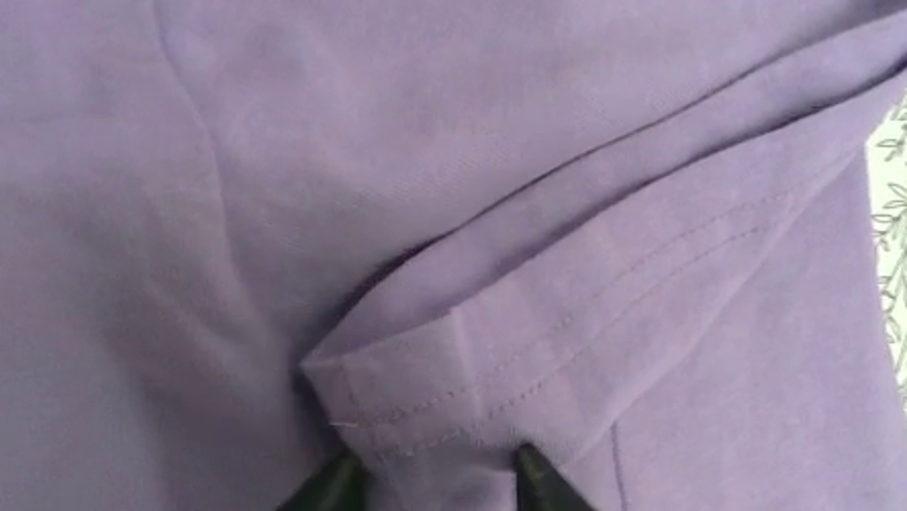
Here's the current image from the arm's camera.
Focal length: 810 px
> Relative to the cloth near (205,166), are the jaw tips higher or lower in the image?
In the image, the jaw tips appear lower than the cloth near (205,166).
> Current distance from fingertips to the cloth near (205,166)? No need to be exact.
0.07 meters, roughly.
